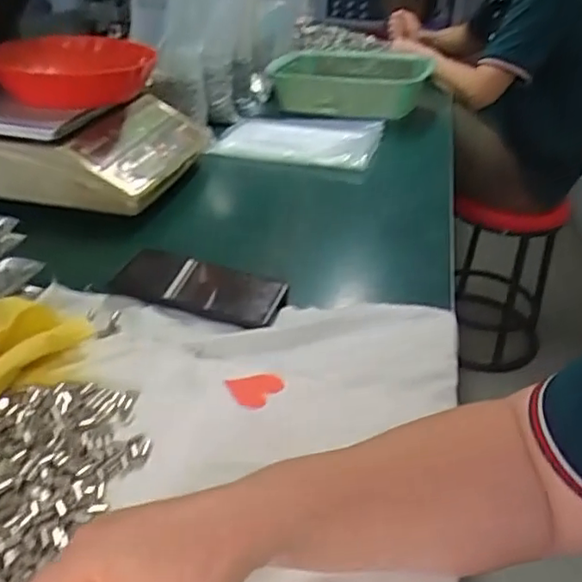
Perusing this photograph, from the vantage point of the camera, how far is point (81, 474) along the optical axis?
397 millimetres

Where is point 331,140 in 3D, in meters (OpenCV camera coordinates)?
(0.063, -0.236, 0.951)

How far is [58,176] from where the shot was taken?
694mm

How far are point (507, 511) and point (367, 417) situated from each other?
0.15 meters

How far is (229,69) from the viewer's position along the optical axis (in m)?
1.03

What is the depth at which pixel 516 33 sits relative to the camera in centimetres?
120.1

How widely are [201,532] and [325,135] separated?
783 mm

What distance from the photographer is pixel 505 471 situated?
13.67 inches

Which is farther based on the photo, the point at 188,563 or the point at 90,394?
the point at 90,394

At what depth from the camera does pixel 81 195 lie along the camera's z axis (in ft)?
2.32

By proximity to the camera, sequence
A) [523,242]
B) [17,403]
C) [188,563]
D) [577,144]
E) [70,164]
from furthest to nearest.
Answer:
[523,242] > [577,144] > [70,164] > [17,403] > [188,563]

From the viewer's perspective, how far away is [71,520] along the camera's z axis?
1.213 ft

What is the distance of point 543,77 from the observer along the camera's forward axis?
1.28m

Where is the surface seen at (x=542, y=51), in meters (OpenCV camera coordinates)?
(0.521, -0.496, 1.250)

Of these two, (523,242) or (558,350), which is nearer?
(523,242)

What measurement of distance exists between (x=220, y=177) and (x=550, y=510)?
682 millimetres

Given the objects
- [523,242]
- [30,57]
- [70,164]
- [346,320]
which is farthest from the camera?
[523,242]

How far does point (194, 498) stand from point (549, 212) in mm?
1363

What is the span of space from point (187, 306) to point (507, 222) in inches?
42.50

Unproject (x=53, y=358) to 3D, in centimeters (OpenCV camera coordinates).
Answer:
(-19.3, 5.5, 49.2)

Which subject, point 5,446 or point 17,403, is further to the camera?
point 17,403

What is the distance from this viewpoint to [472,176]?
1332 millimetres

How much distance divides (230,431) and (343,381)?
0.10m
